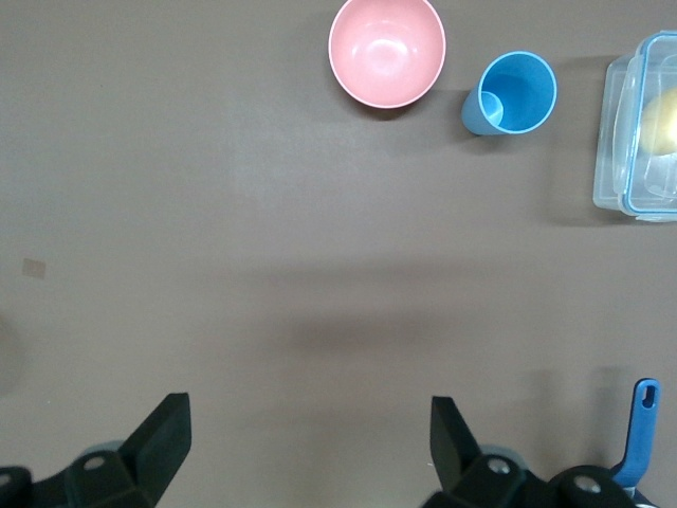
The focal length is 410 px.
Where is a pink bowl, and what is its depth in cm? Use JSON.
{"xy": [386, 42], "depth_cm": 50.0}
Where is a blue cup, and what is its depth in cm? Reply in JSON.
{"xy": [513, 97], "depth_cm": 49.3}
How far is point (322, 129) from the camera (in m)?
0.529
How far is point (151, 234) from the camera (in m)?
0.545
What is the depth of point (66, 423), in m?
0.582
